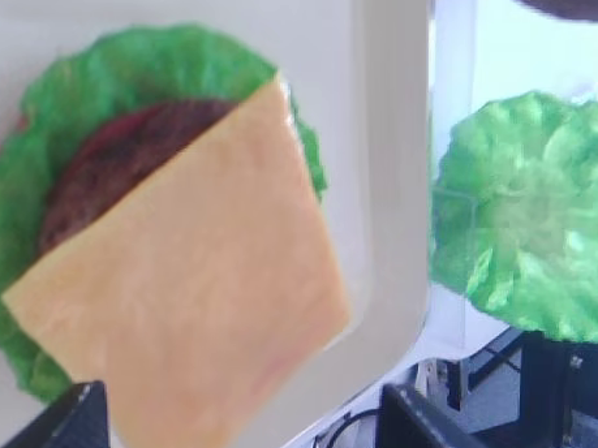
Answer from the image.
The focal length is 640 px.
<question>How far away from the fingertips is the cheese?</question>
<answer>5.1 cm</answer>
